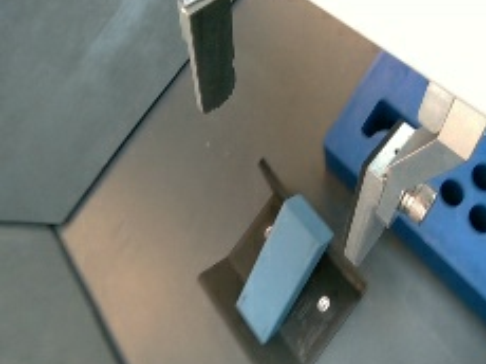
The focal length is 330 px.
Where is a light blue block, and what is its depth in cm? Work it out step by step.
Location: (296, 240)
Edges: (258, 256), (304, 282)
Size in the image = √((304 - 258)² + (282 - 256)²) = 53 px
True size ≈ 4.5 cm
Distance from the camera = focal length × true size / size in the image = 330 × 4.5 / 53 = 28.0 cm
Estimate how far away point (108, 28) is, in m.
0.37
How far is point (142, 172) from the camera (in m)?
0.40
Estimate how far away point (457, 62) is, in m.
0.06
